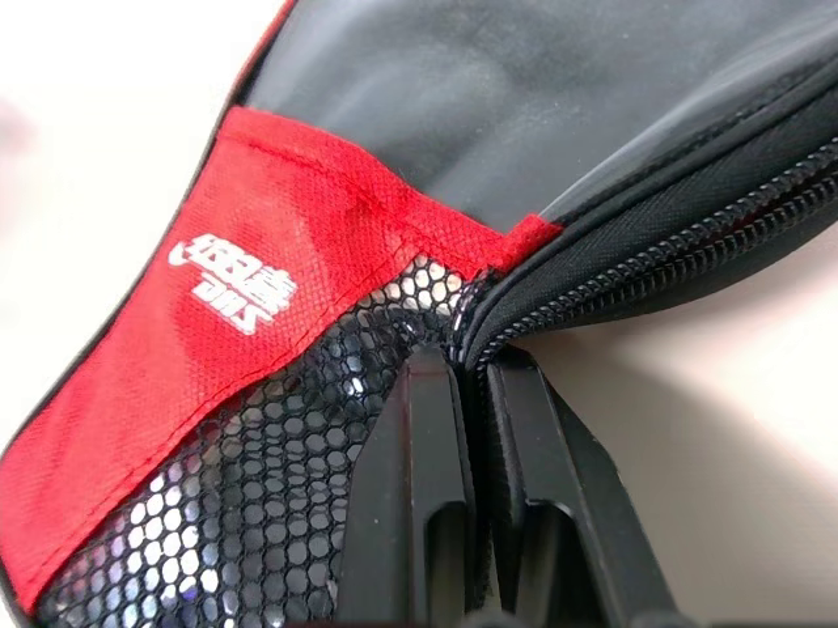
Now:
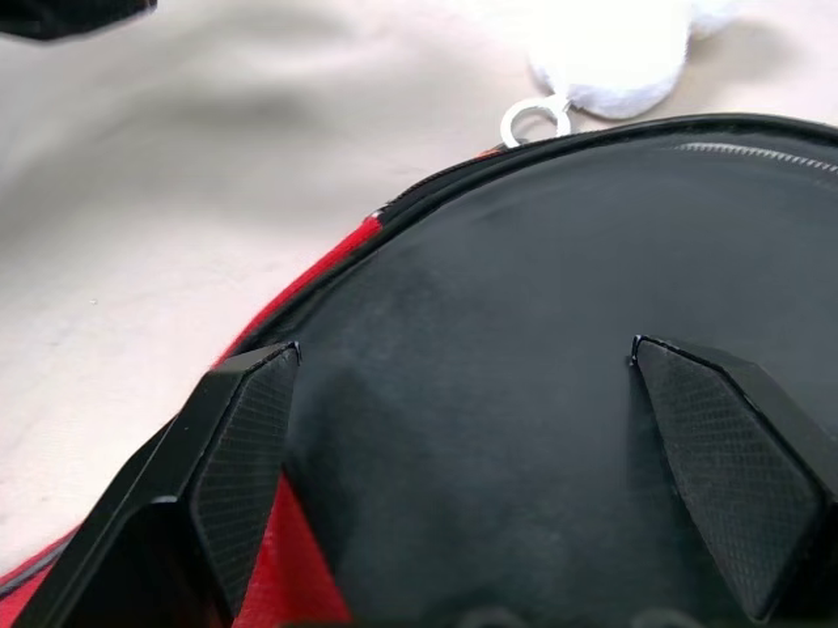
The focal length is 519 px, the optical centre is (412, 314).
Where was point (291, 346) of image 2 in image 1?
on the gripper
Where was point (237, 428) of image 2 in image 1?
on the gripper
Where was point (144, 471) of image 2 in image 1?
on the gripper
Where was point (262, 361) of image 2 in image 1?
on the gripper
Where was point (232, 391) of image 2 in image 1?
on the gripper
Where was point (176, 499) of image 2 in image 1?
on the gripper
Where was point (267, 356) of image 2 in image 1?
on the gripper
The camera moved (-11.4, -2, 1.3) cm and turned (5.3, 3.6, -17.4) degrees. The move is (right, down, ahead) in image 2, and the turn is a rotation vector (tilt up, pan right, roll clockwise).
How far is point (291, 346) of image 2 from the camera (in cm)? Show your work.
Match in image 1: it moves with the camera, so can't triangulate
Estimated depth ≈ 9.4 cm
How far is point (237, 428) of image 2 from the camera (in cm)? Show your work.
Match in image 1: it moves with the camera, so can't triangulate
Estimated depth ≈ 7.1 cm
